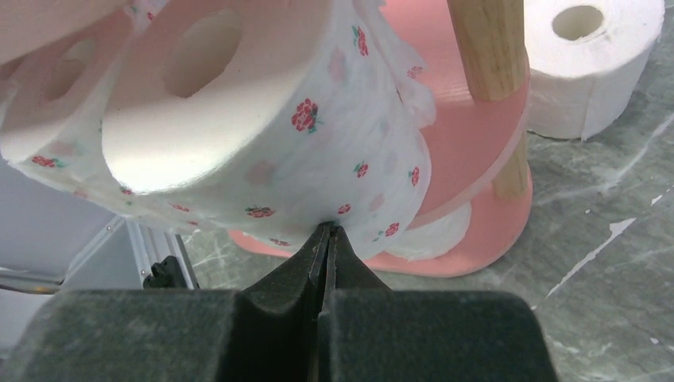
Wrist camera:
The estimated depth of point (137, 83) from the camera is one hundred thirty-three millimetres.
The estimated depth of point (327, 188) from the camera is one hundred twenty-four millimetres.
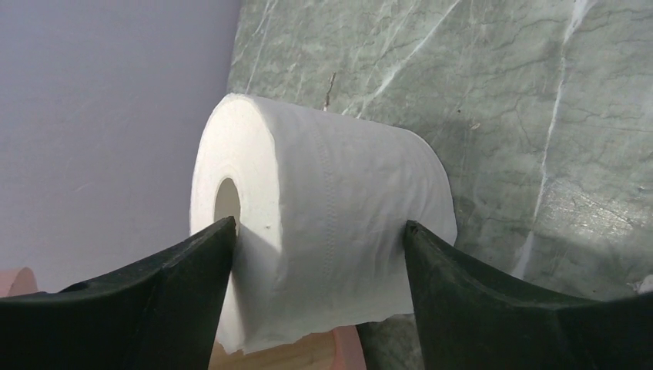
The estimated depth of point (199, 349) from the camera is one hundred six millimetres.
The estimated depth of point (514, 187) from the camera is one hundred forty-seven millimetres.
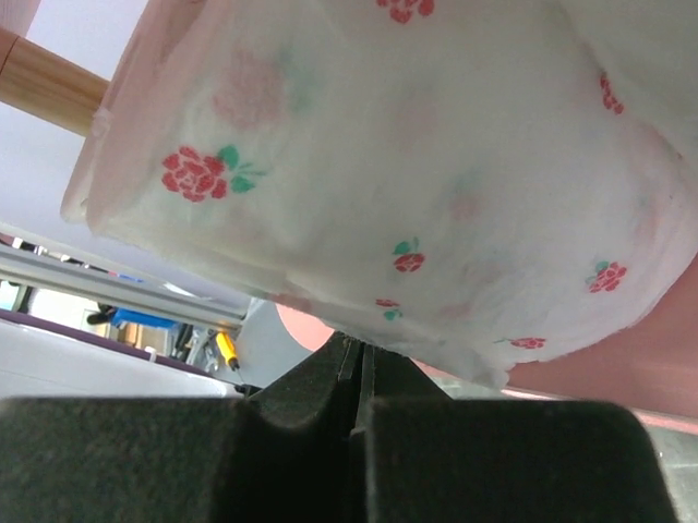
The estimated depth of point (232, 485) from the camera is thirty-four millimetres.
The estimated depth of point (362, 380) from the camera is ninety-three millimetres.
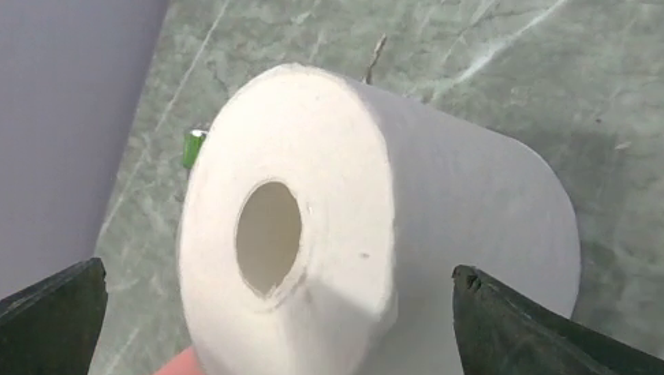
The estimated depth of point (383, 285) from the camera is one hundred forty-nine millimetres.
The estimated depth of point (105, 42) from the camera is five hundred fifty-nine millimetres.
